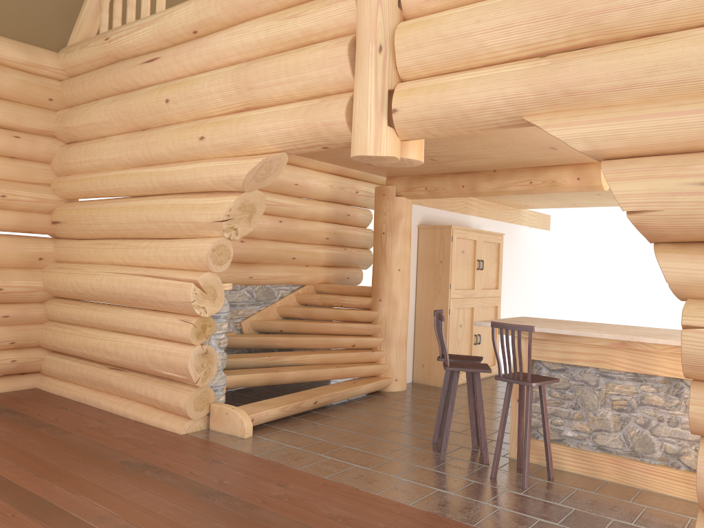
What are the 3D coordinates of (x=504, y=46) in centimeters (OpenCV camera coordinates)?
(104, -148, 415)

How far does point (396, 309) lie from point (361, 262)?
69.1 inches

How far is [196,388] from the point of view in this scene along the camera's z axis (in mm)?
6165

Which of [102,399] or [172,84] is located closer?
[172,84]

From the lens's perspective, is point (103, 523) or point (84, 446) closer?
point (103, 523)

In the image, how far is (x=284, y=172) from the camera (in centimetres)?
871

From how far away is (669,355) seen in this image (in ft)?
16.2

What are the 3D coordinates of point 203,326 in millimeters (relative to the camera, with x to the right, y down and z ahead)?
(-1508, 640, 6205)

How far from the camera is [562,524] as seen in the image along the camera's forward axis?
4.25m

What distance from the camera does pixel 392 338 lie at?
864 cm

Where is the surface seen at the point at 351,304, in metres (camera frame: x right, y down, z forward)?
(-0.01, 0.60, 8.90)

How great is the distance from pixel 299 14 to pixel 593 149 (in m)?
2.93

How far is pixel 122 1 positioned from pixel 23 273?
3.79 m

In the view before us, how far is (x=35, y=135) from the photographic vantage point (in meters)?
7.80

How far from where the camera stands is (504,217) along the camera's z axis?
11807mm

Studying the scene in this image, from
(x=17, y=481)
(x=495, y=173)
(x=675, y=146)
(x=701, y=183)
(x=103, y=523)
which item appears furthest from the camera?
(x=495, y=173)

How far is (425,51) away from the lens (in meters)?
4.50

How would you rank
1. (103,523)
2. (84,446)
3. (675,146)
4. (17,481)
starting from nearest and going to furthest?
(675,146), (103,523), (17,481), (84,446)

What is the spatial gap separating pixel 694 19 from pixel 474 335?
6.64 metres

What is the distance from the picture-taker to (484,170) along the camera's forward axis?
25.8 feet

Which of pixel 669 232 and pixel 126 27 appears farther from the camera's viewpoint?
pixel 126 27

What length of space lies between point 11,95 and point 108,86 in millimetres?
1312

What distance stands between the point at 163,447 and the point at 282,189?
4206mm
